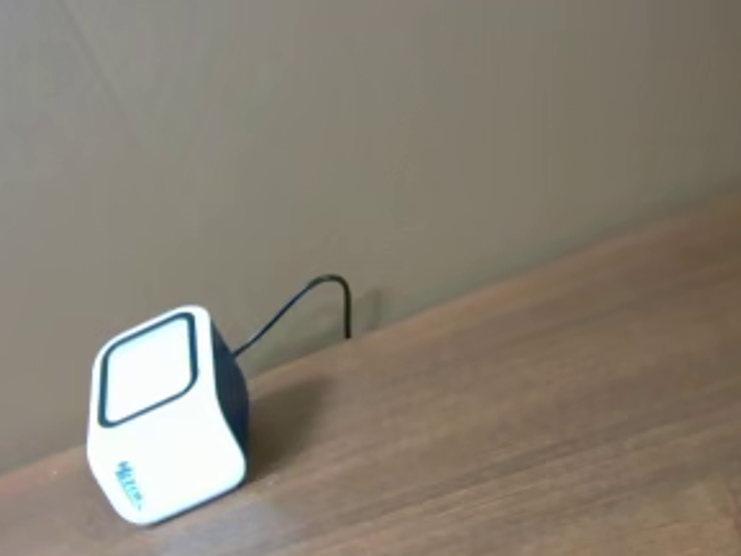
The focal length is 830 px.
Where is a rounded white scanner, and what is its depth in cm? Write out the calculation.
Location: (170, 390)
Opposite edges: (89, 450), (243, 381)
Size in the image = √((243 − 89)² + (450 − 381)²) = 169 px
Actual size ≈ 10.3 cm
Depth = focal length × actual size ÷ size in the image = 830 × 10.3 ÷ 169 = 50.6 cm
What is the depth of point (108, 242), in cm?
63.0
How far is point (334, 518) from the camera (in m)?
0.453
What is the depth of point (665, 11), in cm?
56.5
